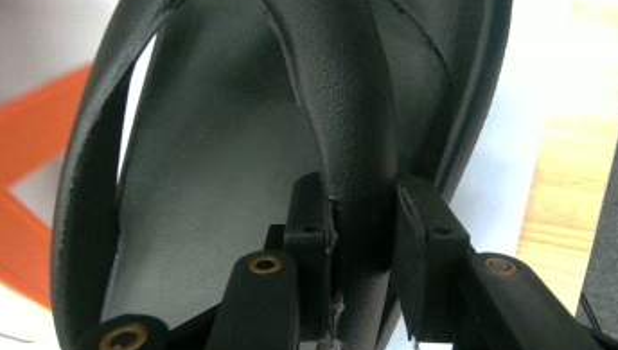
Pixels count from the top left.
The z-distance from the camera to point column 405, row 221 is 9 cm.
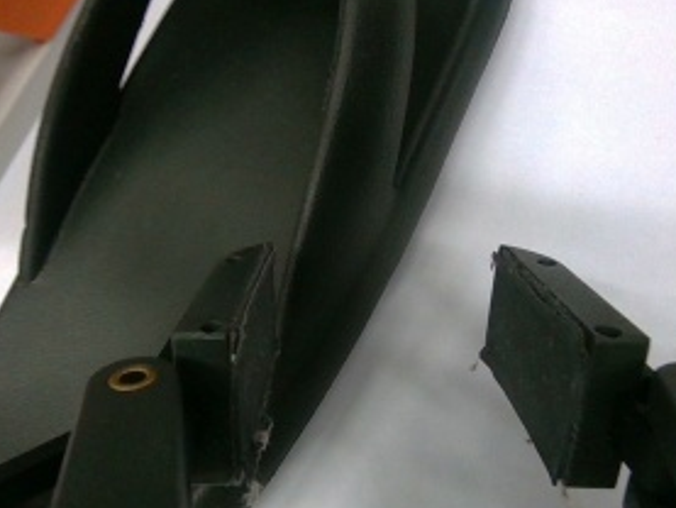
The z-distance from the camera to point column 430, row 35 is 16 cm.
